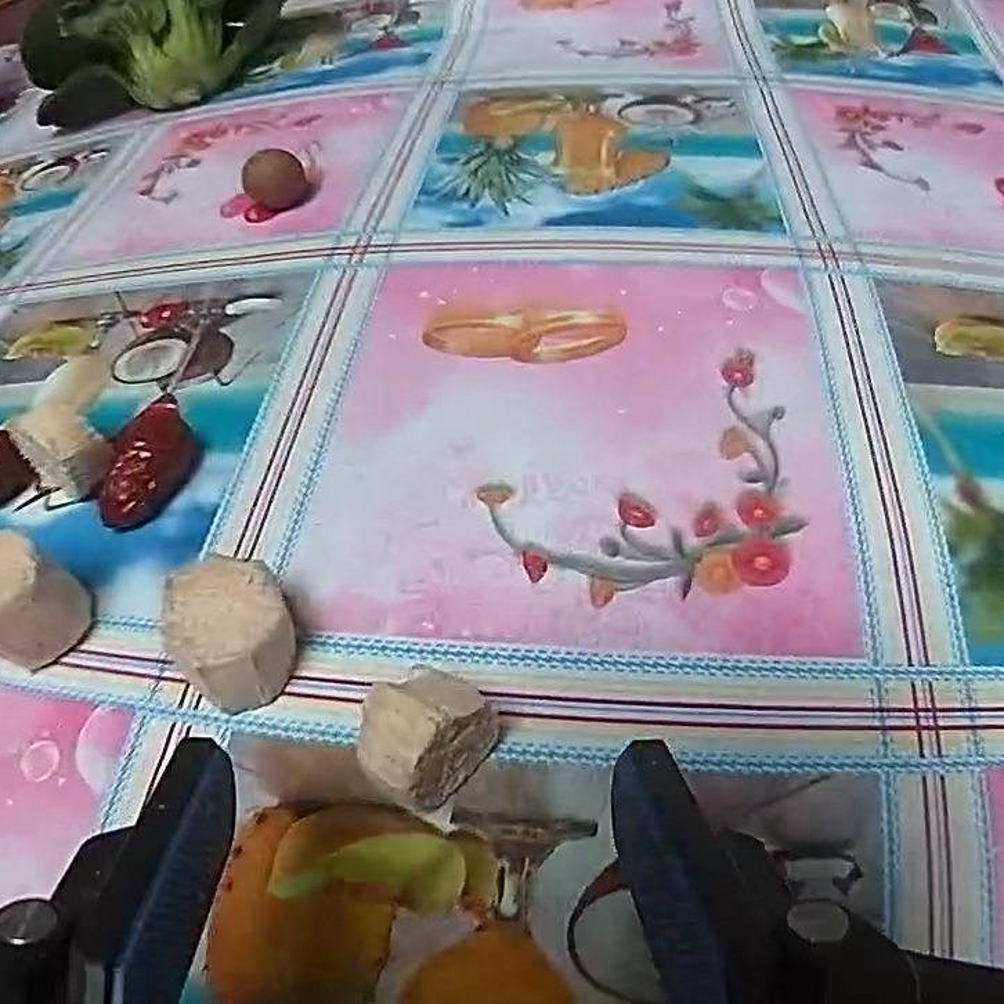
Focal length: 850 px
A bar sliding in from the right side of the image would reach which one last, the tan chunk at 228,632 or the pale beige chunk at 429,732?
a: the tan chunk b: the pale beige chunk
a: the tan chunk
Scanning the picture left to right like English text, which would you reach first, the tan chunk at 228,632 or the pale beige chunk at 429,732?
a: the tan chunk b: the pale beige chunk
a: the tan chunk
